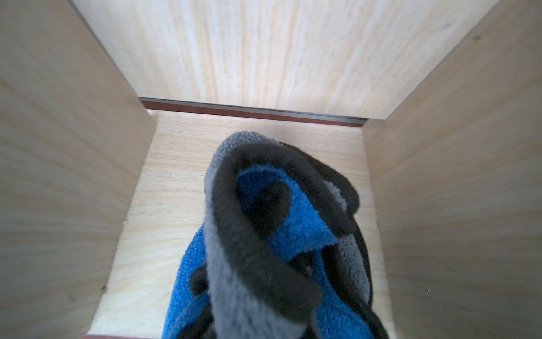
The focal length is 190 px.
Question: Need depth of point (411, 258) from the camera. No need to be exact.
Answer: 11 cm

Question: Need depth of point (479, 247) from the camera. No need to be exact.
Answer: 8 cm

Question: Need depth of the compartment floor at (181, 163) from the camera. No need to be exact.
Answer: 16 cm

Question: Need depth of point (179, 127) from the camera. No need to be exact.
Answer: 17 cm

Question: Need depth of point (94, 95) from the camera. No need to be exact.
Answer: 10 cm

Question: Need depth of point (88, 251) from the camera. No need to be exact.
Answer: 11 cm

